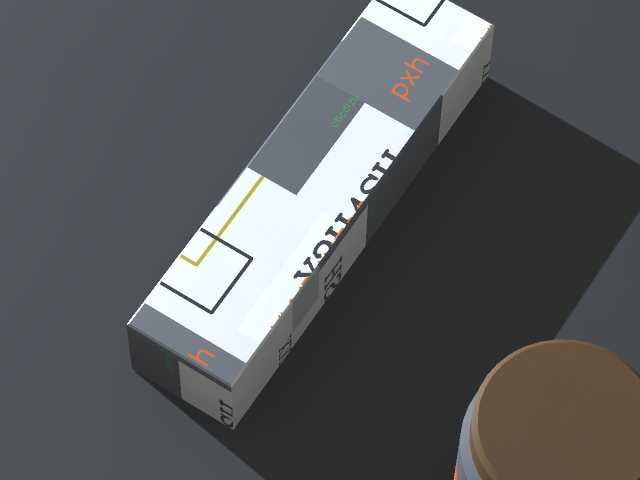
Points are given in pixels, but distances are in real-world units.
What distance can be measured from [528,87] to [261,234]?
5.73 inches

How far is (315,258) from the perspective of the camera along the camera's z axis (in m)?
0.984

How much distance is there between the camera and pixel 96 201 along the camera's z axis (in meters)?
1.040

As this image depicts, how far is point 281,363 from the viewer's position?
3.307ft

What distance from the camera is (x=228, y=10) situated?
1082 millimetres

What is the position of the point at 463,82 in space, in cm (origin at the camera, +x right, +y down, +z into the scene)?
(5.7, -6.2, 103.6)

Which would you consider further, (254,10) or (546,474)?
(254,10)

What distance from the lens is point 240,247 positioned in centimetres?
98.6

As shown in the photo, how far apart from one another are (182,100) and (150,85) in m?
0.015

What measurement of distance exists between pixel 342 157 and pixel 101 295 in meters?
0.109

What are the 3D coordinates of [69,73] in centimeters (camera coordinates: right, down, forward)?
(-10.2, -6.8, 106.7)

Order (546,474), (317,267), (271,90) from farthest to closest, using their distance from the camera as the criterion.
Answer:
1. (271,90)
2. (317,267)
3. (546,474)

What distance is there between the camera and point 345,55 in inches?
40.37

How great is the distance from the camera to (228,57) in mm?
1071

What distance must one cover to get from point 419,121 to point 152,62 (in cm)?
12.5

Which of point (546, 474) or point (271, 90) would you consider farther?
point (271, 90)

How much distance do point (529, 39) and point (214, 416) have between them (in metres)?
0.212

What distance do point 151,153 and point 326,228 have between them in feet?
0.319

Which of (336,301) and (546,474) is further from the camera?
(336,301)

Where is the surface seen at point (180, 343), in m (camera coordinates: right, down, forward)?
(-0.052, 0.038, 0.967)

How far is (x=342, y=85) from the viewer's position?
1.019m

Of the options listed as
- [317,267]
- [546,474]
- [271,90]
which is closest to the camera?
[546,474]

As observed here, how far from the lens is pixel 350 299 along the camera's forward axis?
1.021 meters
